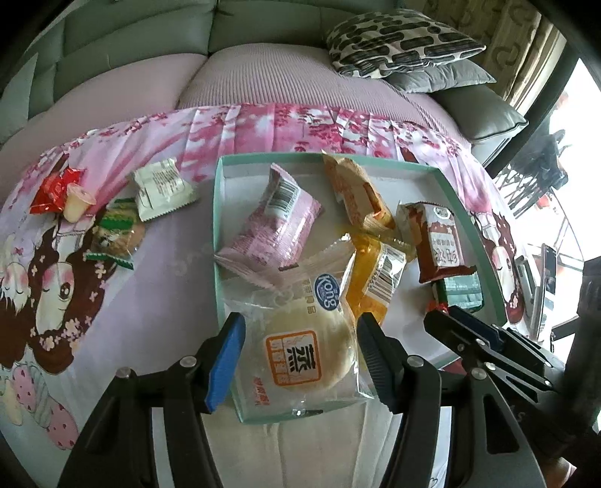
Measured in 3D, the distance from point x=440, y=208 to point x=136, y=345 is 301 millimetres.
Measured in 3D, the distance from point x=248, y=251 to point x=312, y=362 is 85 millimetres.
Given point x=303, y=347 and point x=157, y=275, the farther one from the lens is point x=157, y=275.
The Euclidean distance from point x=420, y=280 to point x=303, y=347 measures 126 millimetres.
The distance from the camera to point x=440, y=208 comes out to 190 millimetres.
